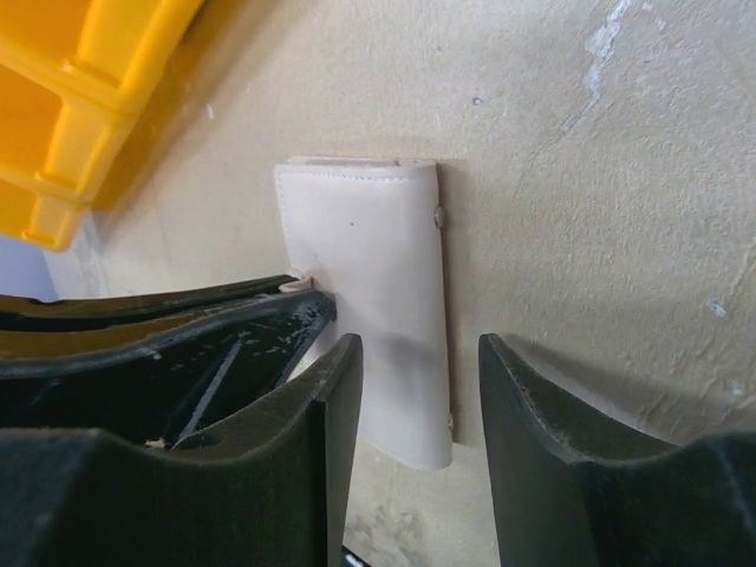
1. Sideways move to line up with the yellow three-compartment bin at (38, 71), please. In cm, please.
Roughly 15.6 centimetres left.
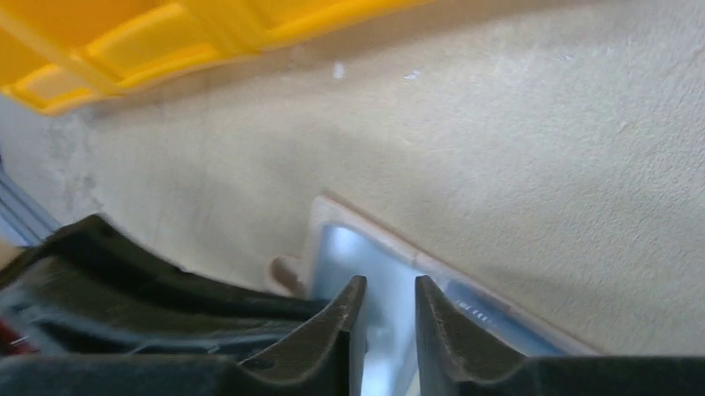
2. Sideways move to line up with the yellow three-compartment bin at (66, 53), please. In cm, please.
Roughly 15.9 centimetres left.
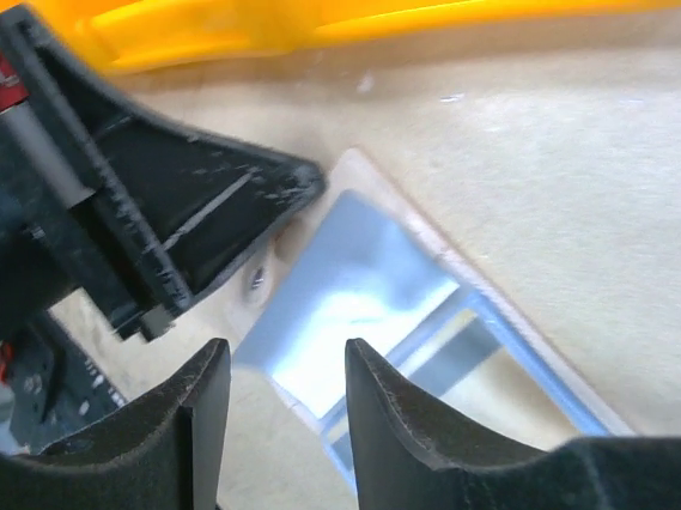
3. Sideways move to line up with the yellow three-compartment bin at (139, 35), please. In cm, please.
Roughly 6.5 centimetres left.
